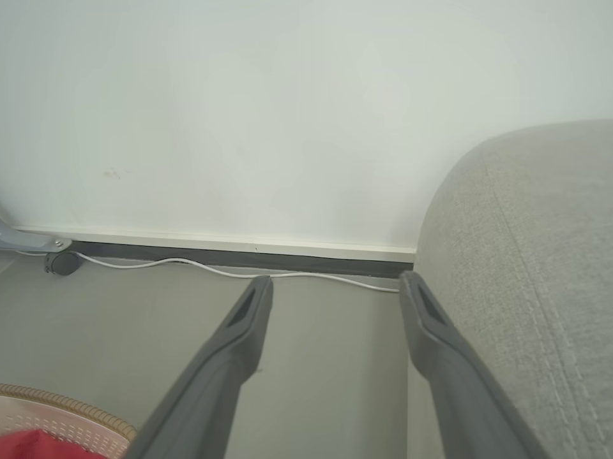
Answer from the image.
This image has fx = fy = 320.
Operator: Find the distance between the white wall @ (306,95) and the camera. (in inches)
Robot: I'd estimate 18.4in.
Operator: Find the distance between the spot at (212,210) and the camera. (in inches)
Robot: I'd estimate 25.5in.
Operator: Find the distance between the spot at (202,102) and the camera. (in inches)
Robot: I'd estimate 20.2in.
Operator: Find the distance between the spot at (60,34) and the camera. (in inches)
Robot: I'd estimate 19.4in.
